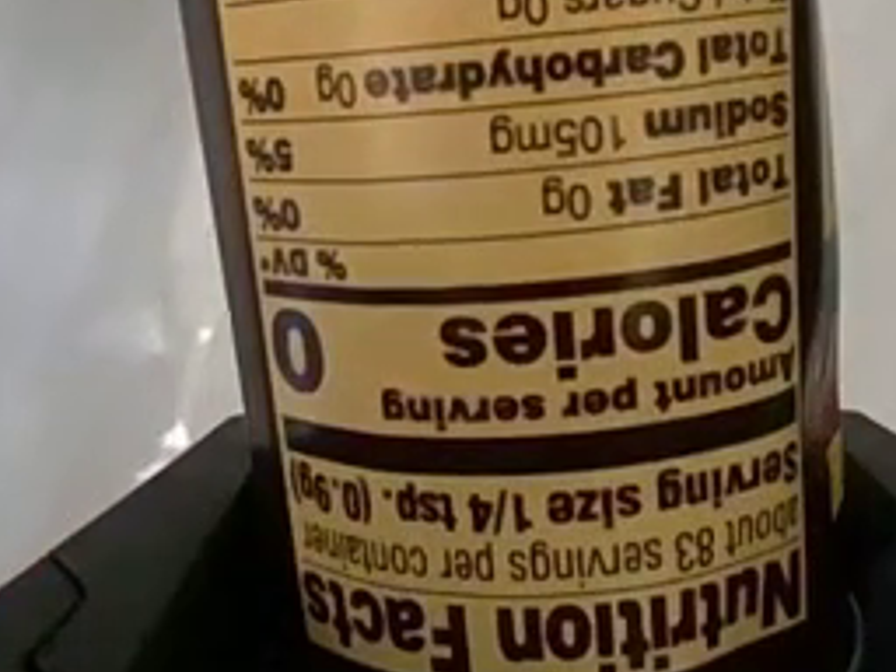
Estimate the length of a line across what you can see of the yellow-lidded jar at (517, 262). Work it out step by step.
Actual span: about 4.1 cm
Edge pixels: (228, 280), (829, 244)
Span in pixels = sqrt((829 - 228)^2 + (280 - 244)^2) = 602 px
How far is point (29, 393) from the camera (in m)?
0.276
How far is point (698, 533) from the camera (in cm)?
7.3
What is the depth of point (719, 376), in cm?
7.1
